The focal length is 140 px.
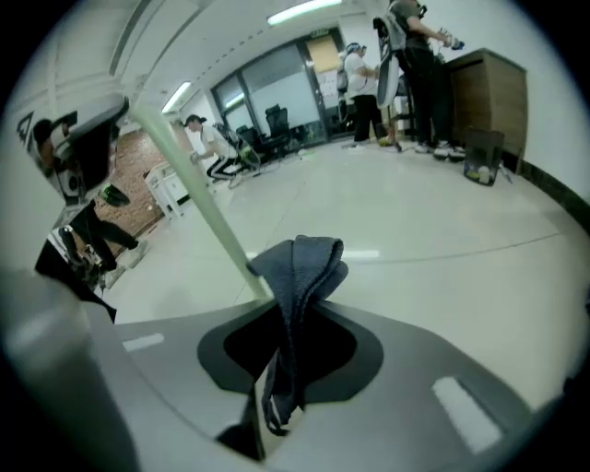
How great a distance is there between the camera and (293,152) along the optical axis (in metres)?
2.984

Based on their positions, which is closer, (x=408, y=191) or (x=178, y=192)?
(x=408, y=191)

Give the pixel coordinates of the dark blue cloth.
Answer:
(300,272)

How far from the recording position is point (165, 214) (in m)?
1.802

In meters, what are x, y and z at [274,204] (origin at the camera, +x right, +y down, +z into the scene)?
(-0.116, -0.153, 0.748)

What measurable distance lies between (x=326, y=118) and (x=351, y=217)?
3.243 metres

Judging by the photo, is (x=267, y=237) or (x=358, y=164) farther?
(x=358, y=164)

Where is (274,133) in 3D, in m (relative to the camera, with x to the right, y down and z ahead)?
(-0.414, -1.930, 2.372)

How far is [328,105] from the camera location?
2326 millimetres

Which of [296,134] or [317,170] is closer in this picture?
[317,170]

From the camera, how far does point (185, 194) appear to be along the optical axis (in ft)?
9.953

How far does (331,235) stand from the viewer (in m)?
0.407

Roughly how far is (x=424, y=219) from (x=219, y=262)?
0.688m

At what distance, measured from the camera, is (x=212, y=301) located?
0.329 m

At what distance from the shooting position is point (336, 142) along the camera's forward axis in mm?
2760

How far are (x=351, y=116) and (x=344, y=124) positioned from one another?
24.1 centimetres

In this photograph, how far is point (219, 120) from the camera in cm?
293.2

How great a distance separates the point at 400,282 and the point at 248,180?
75.94 inches
